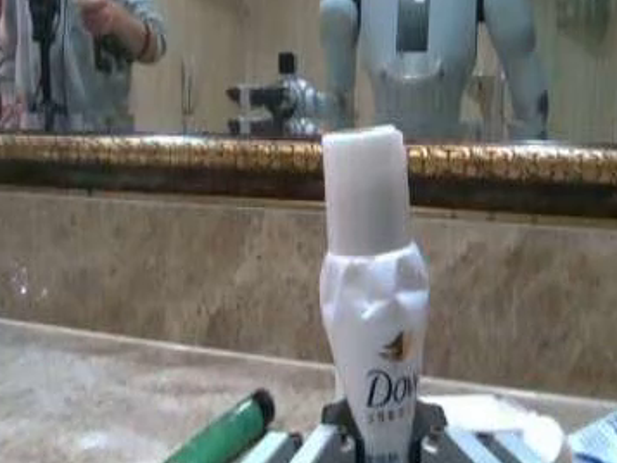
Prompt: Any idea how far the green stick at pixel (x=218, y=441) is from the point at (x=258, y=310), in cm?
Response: They're about 18.5 cm apart.

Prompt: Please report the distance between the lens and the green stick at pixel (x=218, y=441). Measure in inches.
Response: That's 17.2 in.

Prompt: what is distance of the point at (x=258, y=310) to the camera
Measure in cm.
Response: Maybe 61.3 cm.

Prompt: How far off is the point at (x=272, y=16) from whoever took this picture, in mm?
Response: Approximately 2551 mm.

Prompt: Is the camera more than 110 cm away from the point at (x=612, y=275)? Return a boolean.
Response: False

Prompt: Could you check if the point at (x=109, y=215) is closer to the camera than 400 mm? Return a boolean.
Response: False

